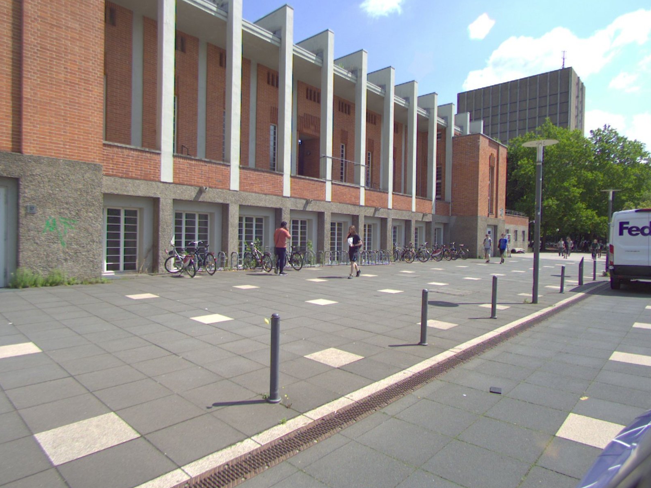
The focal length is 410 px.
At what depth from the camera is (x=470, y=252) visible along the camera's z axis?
30888 millimetres

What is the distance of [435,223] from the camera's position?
29.8m

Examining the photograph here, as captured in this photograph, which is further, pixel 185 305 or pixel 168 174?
pixel 168 174

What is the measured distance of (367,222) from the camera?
24853mm

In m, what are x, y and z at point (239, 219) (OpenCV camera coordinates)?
(-3.70, -1.02, 17.12)

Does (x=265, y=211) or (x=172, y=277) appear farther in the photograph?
(x=265, y=211)

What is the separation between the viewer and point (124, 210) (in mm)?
15719

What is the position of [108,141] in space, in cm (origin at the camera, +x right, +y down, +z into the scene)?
(-689, -312, 1240)

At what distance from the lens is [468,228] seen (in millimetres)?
31059

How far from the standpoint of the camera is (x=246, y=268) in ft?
51.2

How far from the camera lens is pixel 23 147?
9.11 meters

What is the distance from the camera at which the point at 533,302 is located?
10189mm

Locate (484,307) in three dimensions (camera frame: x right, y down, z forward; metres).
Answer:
(3.49, 1.35, 9.19)

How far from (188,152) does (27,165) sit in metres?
8.50

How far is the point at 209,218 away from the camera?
1635cm

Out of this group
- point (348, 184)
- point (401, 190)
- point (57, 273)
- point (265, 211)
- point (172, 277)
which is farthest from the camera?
point (401, 190)

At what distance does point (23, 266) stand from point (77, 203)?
1.90 meters

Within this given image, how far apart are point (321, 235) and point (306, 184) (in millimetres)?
2738

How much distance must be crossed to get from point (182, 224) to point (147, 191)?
2.22 m

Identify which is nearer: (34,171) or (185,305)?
(185,305)

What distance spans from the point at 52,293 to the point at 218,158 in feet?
36.5

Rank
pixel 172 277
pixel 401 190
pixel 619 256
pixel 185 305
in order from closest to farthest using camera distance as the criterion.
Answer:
pixel 185 305
pixel 172 277
pixel 619 256
pixel 401 190

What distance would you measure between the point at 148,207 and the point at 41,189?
4.67 metres
